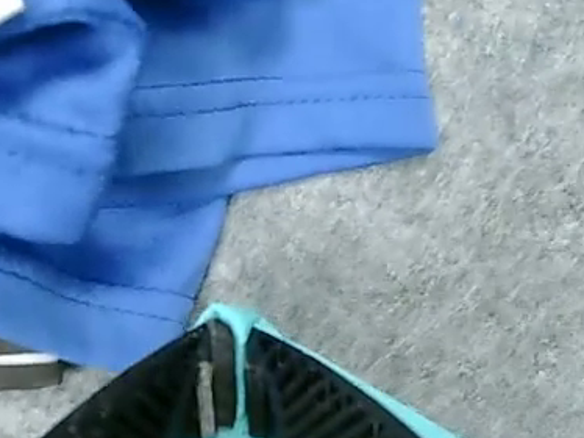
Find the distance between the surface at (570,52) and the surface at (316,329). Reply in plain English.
The direct distance between the surface at (570,52) and the surface at (316,329) works out to 9.2 centimetres.
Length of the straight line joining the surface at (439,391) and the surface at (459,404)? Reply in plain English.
The direct distance between the surface at (439,391) and the surface at (459,404) works out to 0.6 centimetres.
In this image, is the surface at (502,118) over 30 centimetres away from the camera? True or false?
False
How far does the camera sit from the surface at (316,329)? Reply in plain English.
Relative to the camera, the surface at (316,329) sits at a depth of 16.9 centimetres.
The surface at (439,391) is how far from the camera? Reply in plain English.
From where the picture was taken, the surface at (439,391) is about 17.7 centimetres away.
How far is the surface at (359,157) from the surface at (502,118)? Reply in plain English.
The real-world distance between the surface at (359,157) and the surface at (502,118) is approximately 3.7 centimetres.
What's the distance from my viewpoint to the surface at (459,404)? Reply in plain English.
In this image, the depth of the surface at (459,404) is roughly 17.8 centimetres.
